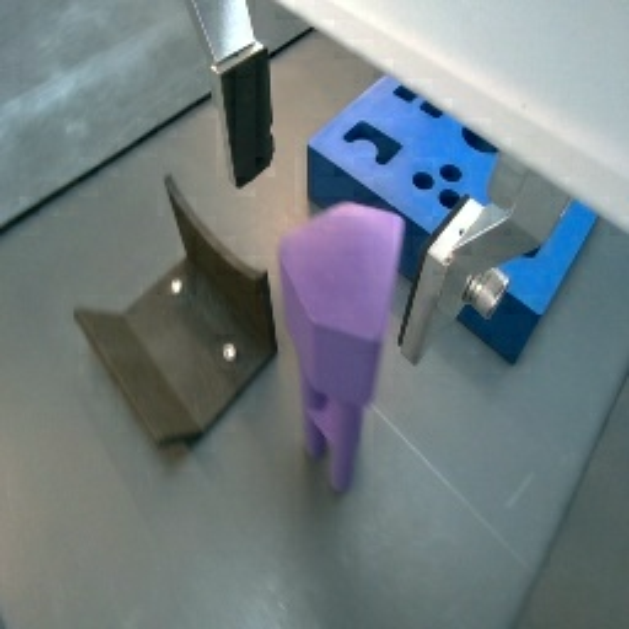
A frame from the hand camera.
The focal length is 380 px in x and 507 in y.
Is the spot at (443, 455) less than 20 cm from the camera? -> No
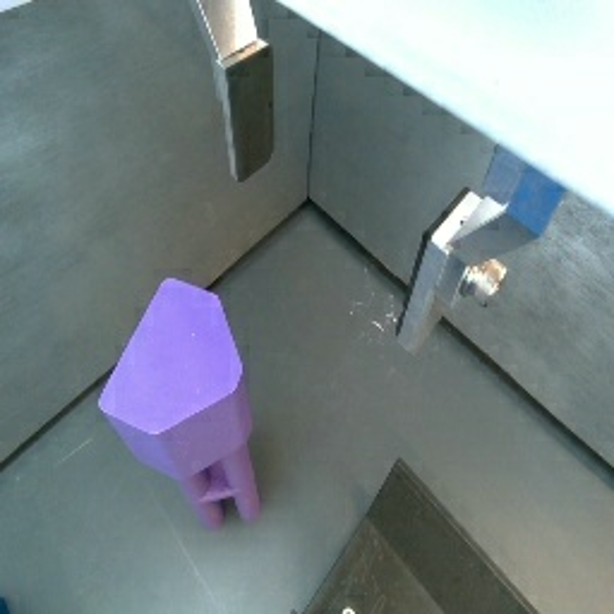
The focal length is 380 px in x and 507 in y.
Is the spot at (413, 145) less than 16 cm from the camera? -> No
